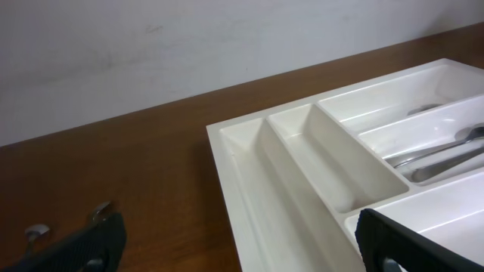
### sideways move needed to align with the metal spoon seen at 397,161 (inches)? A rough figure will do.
right: 8 inches

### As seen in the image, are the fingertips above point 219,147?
no

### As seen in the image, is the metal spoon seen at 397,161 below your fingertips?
no

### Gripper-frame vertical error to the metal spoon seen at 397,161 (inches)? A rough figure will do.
down: 4 inches

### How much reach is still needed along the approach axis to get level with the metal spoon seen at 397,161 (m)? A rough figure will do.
0.20 metres

